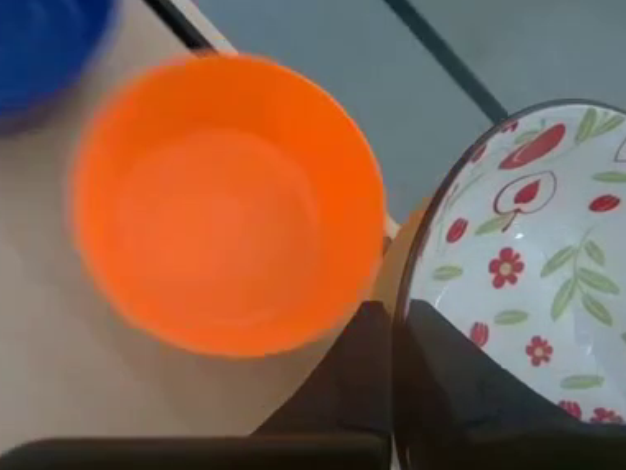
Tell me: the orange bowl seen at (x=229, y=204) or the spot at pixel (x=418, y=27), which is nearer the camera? The orange bowl seen at (x=229, y=204).
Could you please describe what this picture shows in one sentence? A close-up from above shows a plain orange bowl, a white bowl with a red and green floral pattern held at its rim by a dark gripper, and part of a blue object in the corner.
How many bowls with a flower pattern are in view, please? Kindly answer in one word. One
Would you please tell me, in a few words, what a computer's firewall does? Filters network traffic to block threats.
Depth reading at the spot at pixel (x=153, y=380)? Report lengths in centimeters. 23cm.
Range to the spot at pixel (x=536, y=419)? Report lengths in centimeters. 6cm.
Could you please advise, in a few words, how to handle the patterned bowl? Grip the rim gently and keep it level.
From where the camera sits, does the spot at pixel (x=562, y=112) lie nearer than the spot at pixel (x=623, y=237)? Yep.
